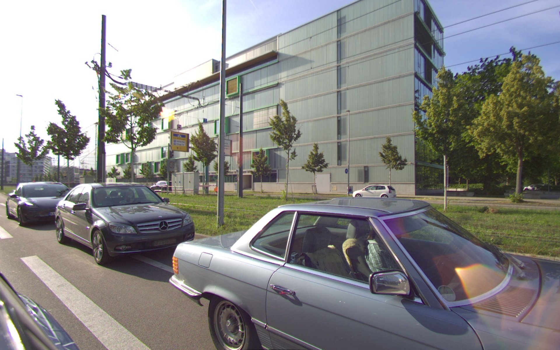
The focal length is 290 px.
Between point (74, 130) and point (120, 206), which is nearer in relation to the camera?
point (120, 206)

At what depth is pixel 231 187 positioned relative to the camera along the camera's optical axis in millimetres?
57063

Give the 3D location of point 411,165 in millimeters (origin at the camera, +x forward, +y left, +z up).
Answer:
(35228, -16414, 981)

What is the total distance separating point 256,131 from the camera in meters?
52.7

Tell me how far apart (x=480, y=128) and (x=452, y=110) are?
45.6ft

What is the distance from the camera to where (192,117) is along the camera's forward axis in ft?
220

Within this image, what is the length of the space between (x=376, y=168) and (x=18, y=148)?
38.6 meters

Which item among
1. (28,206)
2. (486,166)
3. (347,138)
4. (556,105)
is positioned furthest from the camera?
(347,138)

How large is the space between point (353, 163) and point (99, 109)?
31.8 metres

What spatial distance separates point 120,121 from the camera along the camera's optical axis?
44.0 feet

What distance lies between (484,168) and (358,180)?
15174 millimetres

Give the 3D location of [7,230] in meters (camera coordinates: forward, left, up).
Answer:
(8.79, 8.11, -1.67)

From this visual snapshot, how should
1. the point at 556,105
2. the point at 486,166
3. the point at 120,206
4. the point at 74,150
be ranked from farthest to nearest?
1. the point at 486,166
2. the point at 556,105
3. the point at 74,150
4. the point at 120,206

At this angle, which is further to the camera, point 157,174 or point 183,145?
point 157,174

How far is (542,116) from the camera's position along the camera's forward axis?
21.0 m

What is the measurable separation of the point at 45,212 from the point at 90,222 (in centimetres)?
595

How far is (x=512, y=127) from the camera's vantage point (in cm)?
2249

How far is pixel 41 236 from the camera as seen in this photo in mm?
7874

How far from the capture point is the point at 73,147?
61.7 ft

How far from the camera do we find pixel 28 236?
25.9 feet

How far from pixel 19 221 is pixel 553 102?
31497 mm

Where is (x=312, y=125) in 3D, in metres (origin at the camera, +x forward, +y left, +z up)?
(45.00, -5.67, 7.24)

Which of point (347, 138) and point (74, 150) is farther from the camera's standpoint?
point (347, 138)
